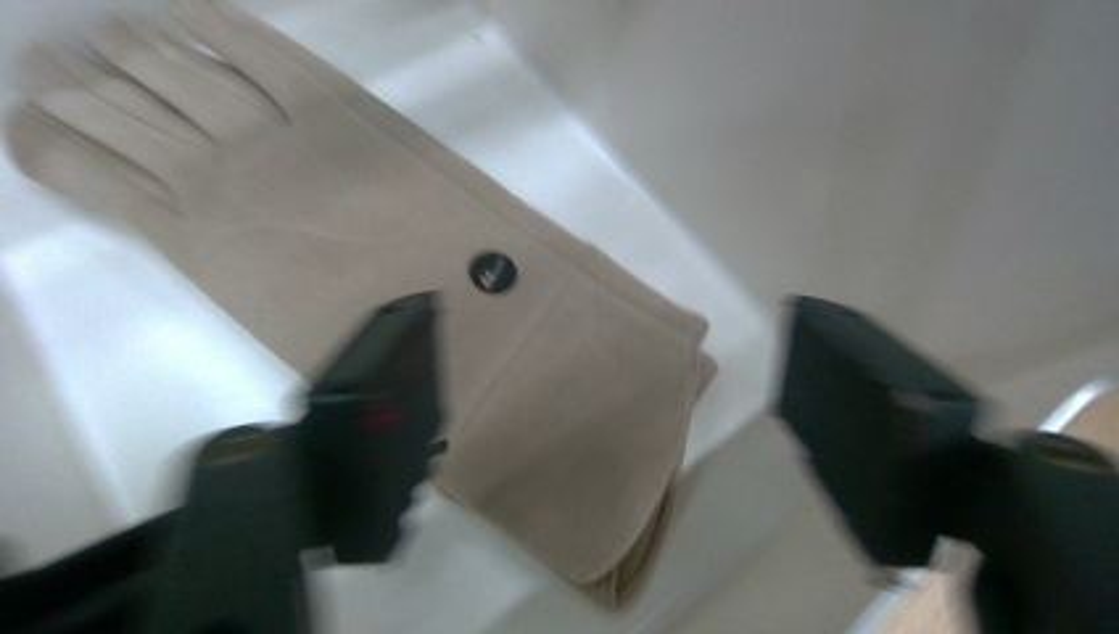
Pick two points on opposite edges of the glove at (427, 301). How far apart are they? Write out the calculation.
Actual size ≈ 23.4 cm
Edges: (86, 59), (671, 475)
Size in pixels = √((671 - 86)² + (475 - 59)²) = 718 px
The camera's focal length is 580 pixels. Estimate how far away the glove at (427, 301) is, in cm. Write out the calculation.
Depth = focal length × actual size / size in pixels = 580 × 23.4 / 718 = 18.9 cm
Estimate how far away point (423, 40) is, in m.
0.241
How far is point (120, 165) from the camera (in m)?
0.177
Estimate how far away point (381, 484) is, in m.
0.069
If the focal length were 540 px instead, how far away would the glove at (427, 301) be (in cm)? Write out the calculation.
Depth = focal length × actual size / size in pixels = 540 × 23.4 / 718 = 17.6 cm
